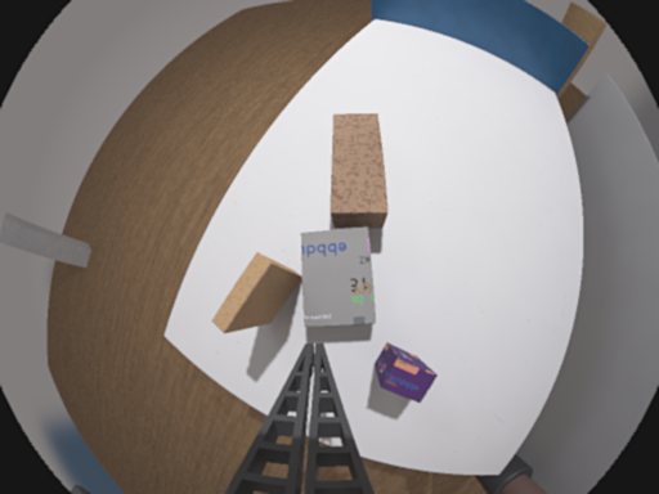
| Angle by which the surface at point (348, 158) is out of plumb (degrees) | 90 |
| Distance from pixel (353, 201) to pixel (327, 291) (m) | 0.10 |
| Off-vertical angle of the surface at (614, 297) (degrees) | 0 |
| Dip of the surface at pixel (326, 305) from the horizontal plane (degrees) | 0 |
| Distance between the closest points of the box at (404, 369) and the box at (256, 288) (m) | 0.12 |
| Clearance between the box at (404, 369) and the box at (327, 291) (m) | 0.03 |
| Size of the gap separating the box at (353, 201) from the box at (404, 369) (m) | 0.14 |
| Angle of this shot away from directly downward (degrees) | 15 |
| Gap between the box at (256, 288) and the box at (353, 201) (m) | 0.07 |
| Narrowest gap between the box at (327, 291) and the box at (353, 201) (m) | 0.01 |
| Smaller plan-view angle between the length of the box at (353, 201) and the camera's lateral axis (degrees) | 88 |
